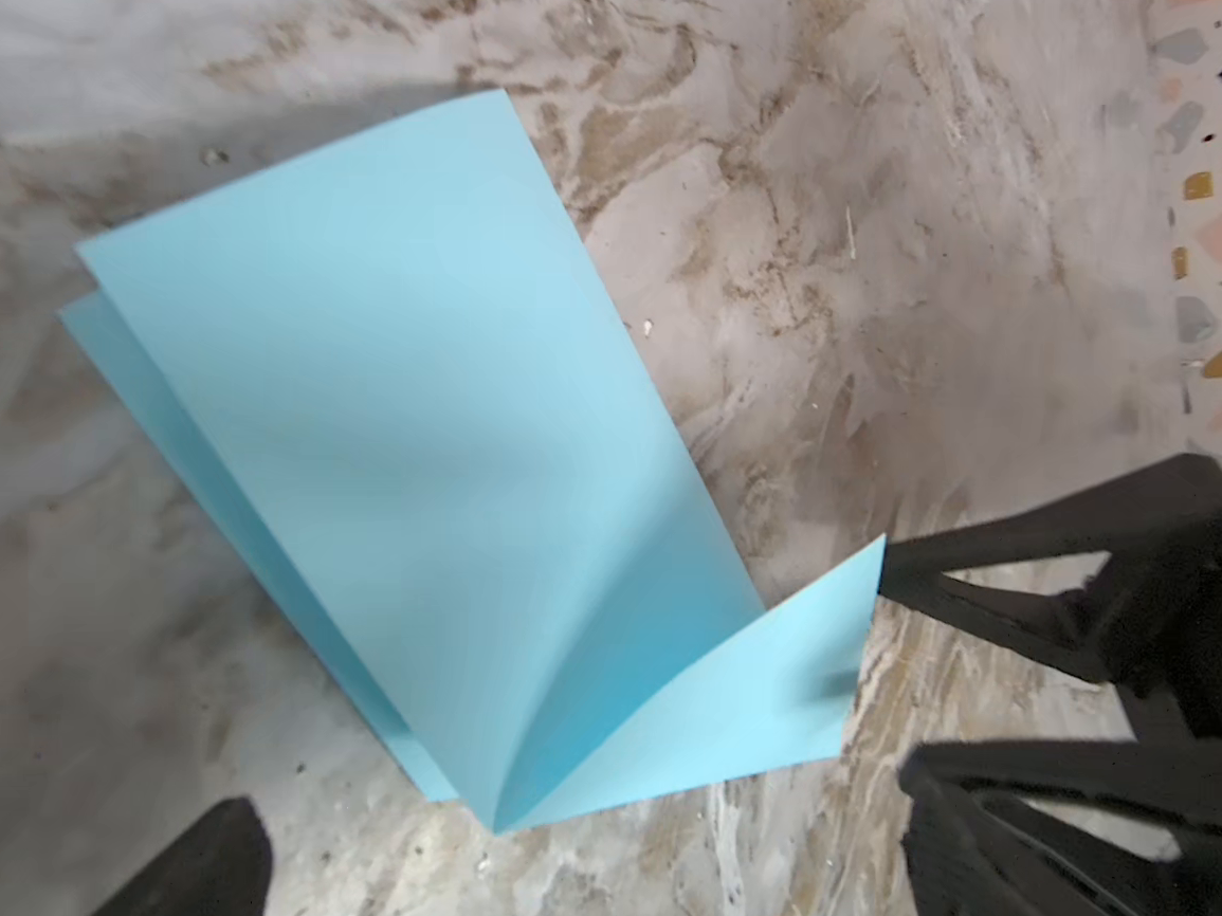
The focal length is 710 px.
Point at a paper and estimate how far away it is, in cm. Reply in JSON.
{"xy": [353, 332], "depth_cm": 12.4}
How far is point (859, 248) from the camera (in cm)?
25.6
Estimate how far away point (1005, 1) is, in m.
0.365
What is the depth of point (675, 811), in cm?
18.0
